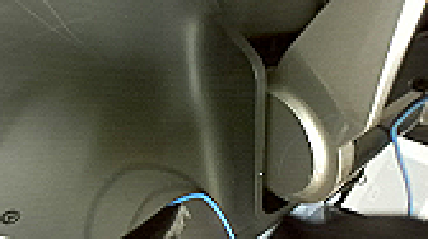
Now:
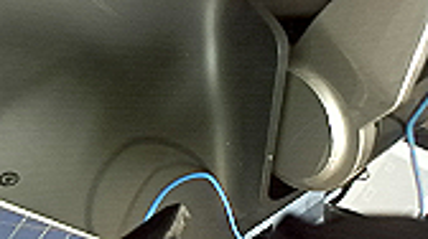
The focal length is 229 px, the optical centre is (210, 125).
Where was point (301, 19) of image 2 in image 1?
[283, 36]
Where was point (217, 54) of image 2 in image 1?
[201, 81]
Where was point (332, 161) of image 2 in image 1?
[316, 176]
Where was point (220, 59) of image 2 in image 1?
[204, 86]
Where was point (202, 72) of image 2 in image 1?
[188, 99]
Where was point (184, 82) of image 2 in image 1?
[171, 110]
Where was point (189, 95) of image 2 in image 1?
[177, 121]
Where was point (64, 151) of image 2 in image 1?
[61, 186]
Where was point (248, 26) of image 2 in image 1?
[226, 55]
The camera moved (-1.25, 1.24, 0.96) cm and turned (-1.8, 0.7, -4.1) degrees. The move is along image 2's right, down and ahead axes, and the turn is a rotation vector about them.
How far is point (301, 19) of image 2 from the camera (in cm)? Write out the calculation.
Same point in image 1: (283, 36)
Lens distortion: small
With the camera's turn undone = (283, 36) rotated by (1.8, -0.7, 4.1) degrees = (287, 33)
Disparity in x = 287 - 301 = -14 px
Pixels from centre = 287 - 210 = 77 px
Depth = (focal length × move right - pixels from centre × move ahead) / disparity = (229 × (-1.25) - 77 × 0.96) / (-14) = (-286.25 - 73.92) / (-14) = -360.17 / (-14) = 25.7 cm
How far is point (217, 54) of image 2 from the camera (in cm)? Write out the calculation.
Same point in image 1: (201, 81)
Lens distortion: small
With the camera's turn undone = (201, 81) rotated by (1.8, -0.7, 4.1) degrees = (202, 73)
Disparity in y = 73 - 54 = 19 px
Pixels from centre = 73 - 125 = -52 px
Depth = (focal length × move down - pixels from centre × move ahead) / disparity = (229 × 1.24 - (-52) × 0.96) / 19 = (283.96 - (-49.92)) / 19 = 333.88 / 19 = 17.6 cm
